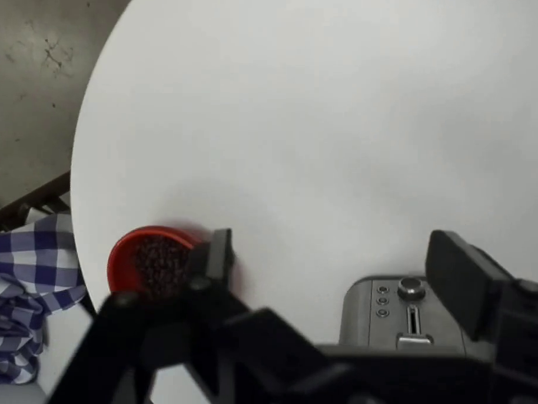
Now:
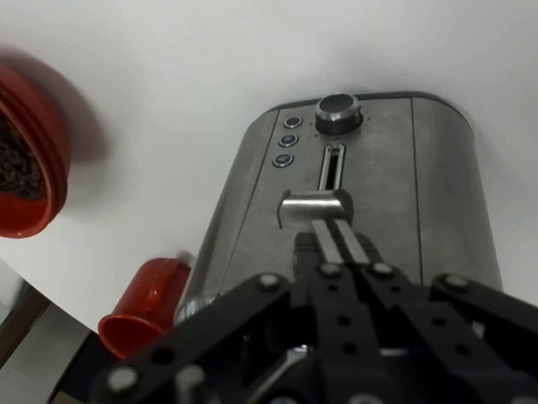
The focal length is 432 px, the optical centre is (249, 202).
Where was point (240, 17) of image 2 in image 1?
[349, 228]
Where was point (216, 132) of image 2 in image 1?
[321, 287]
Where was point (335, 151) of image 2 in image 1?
[412, 310]
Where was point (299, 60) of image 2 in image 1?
[380, 253]
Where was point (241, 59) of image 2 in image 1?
[345, 248]
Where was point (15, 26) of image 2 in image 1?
[206, 214]
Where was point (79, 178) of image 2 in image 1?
hidden
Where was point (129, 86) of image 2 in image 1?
[269, 255]
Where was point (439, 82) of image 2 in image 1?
hidden
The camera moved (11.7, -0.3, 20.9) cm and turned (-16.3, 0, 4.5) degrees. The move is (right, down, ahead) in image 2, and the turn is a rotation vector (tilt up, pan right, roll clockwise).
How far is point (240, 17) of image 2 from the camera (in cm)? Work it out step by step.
In image 1: (349, 228)
Lens distortion: small
With the camera's turn undone = (349, 228) rotated by (16.3, 0, -4.5) degrees = (348, 95)
Shift in x = 348 − 240 = 108 px
Pixels from centre = 348 − 249 = 99 px
Depth = (focal length × move right − pixels from centre × move ahead) ÷ shift = (432 × 11.7 − 99 × 20.9) ÷ 108 = (5054.4 − 2069.1) ÷ 108 = 2985.3 ÷ 108 = 27.6 cm
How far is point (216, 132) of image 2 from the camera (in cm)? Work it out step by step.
In image 1: (321, 287)
Lens distortion: small
With the camera's turn undone = (321, 287) rotated by (16.3, 0, -4.5) degrees = (322, 157)
Shift in x = 322 − 216 = 106 px
Pixels from centre = 322 − 249 = 73 px
Depth = (focal length × move right − pixels from centre × move ahead) ÷ shift = (432 × 11.7 − 73 × 20.9) ÷ 106 = (5054.4 − 1525.7) ÷ 106 = 3528.7 ÷ 106 = 33.3 cm
